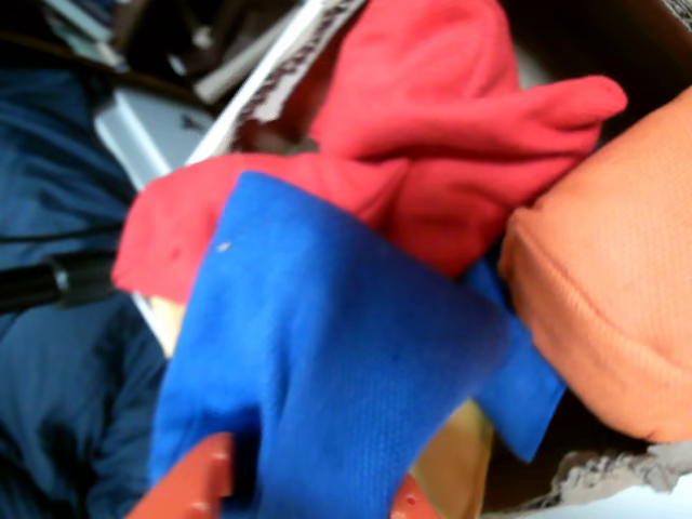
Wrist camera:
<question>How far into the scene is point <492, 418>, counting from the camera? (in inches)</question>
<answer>4.7in.</answer>
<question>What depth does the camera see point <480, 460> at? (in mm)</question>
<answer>116mm.</answer>
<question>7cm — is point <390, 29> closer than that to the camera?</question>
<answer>Nope.</answer>
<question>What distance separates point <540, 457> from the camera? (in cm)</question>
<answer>11.8cm.</answer>
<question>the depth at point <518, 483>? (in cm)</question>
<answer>11.9cm.</answer>
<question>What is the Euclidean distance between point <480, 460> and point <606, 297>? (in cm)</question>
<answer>6.8cm.</answer>
